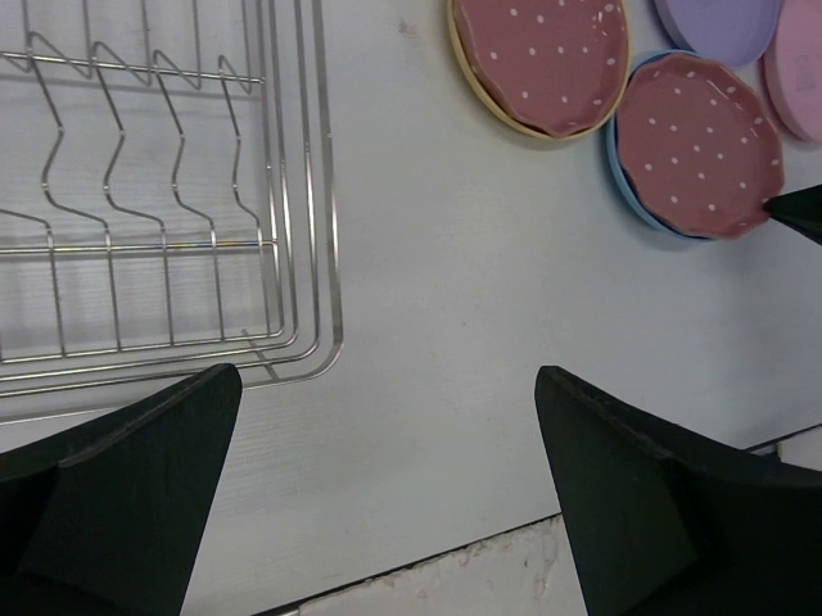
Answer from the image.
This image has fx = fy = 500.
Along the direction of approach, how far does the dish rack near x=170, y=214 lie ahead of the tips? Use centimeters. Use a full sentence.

Along where the gripper points, the separation between its tips and the dish rack near x=170, y=214 is 18.1 cm.

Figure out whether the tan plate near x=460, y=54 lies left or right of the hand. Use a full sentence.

The tan plate near x=460, y=54 lies to the gripper's right.

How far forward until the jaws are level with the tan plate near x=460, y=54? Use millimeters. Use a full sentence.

Counting only the direction the gripper points, the tan plate near x=460, y=54 is ahead of the jaw tips by 338 mm.

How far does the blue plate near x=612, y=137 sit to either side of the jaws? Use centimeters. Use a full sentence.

In the left-right direction, the blue plate near x=612, y=137 is displaced from the claw by 19.8 cm right.

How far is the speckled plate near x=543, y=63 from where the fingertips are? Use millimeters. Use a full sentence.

From the fingertips, the distance to the speckled plate near x=543, y=63 comes to 385 mm.

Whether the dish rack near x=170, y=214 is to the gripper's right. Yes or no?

No

